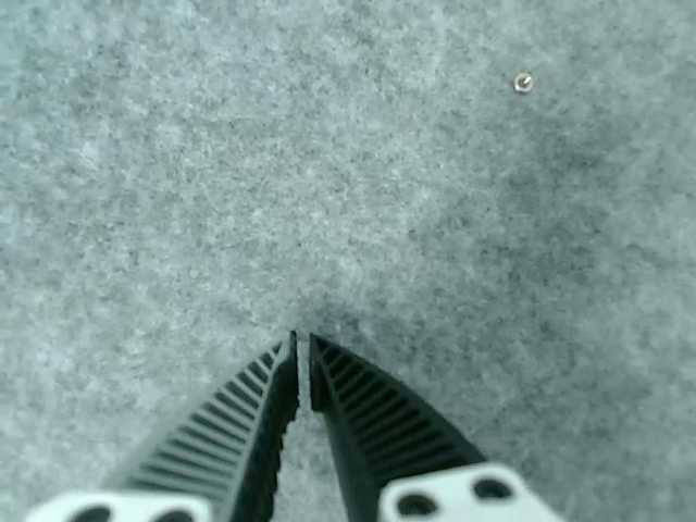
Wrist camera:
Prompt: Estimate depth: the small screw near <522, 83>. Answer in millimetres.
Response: 142 mm

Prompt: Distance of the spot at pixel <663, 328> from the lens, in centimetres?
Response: 14.6 cm

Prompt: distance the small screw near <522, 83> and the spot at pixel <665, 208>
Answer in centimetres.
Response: 5.6 cm

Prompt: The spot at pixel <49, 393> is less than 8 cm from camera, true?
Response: No

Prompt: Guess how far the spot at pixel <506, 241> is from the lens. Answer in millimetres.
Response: 142 mm

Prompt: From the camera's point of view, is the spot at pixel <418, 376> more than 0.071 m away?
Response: Yes

